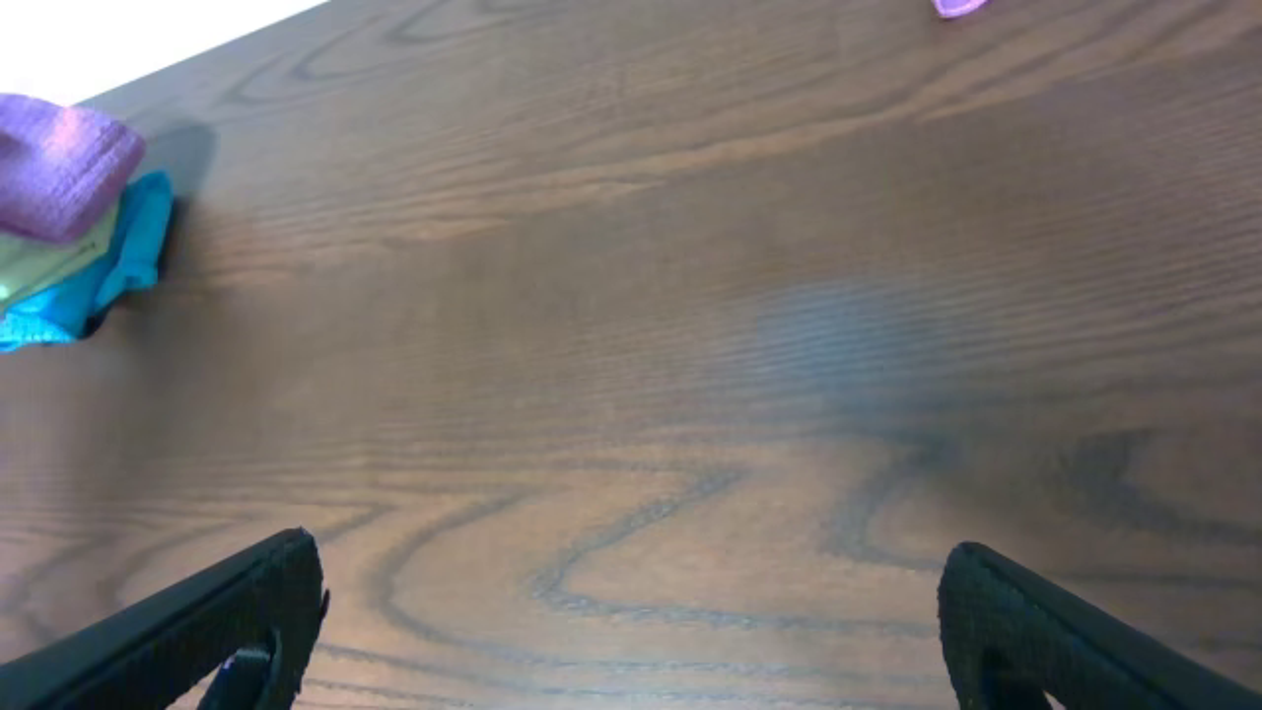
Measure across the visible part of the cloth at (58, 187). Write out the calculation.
Real size ≈ 10.8 cm
Edges: (48, 242), (75, 106)
Size in pixels = sqrt((75 - 48)^2 + (242 - 106)^2) = 139 px
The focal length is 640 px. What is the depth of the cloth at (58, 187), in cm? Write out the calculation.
Distance = focal length * real size / size in pixels = 640 * 10.8 / 139 = 49.7 cm
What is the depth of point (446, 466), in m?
0.35
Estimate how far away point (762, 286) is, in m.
0.33
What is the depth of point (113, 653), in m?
0.06
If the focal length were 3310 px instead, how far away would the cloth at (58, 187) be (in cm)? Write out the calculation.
Distance = focal length * real size / size in pixels = 3310 * 10.8 / 139 = 257.2 cm
